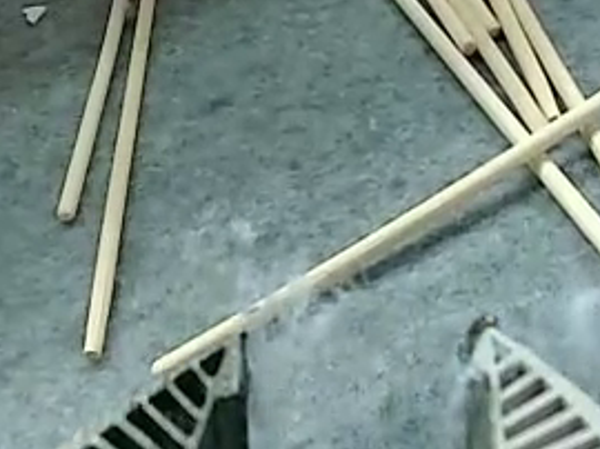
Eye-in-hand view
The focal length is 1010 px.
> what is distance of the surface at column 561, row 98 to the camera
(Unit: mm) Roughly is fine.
316 mm
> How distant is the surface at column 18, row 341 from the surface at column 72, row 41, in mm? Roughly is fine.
153 mm
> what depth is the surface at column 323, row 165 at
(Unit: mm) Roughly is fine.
329 mm
